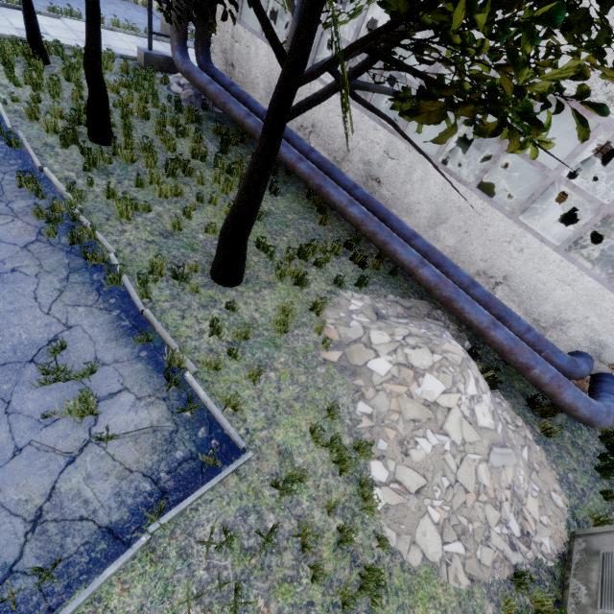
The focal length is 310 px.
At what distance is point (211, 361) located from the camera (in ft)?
16.8

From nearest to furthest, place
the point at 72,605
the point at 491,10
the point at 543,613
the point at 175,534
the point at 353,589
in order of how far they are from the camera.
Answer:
the point at 491,10, the point at 72,605, the point at 175,534, the point at 353,589, the point at 543,613

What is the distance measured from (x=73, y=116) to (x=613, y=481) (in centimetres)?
1614

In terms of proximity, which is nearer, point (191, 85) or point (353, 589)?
point (353, 589)

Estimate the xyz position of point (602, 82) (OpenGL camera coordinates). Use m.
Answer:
(5.87, 4.46, -6.11)

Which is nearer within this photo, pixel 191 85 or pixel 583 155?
pixel 191 85

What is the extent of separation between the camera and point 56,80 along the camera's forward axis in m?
8.95

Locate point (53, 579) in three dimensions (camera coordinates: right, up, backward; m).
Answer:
(-2.57, -2.76, -3.11)

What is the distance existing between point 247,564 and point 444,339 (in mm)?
5441

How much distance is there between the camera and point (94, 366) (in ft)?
14.7

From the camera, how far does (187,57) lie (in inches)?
439

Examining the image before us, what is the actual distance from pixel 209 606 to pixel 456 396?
4864 millimetres

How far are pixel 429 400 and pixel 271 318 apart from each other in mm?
3475

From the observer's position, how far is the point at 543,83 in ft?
8.35

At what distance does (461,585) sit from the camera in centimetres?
455

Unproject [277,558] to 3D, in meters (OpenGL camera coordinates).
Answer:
(-0.38, -3.27, -3.99)

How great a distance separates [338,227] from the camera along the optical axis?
9930mm

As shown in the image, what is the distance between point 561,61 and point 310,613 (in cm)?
1061

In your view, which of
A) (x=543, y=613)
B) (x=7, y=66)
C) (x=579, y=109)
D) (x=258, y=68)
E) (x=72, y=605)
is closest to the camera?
(x=72, y=605)

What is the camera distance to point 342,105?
2.65m

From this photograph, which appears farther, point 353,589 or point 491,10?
point 353,589

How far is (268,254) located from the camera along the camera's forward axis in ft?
24.8

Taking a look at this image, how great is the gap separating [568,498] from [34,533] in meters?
8.99
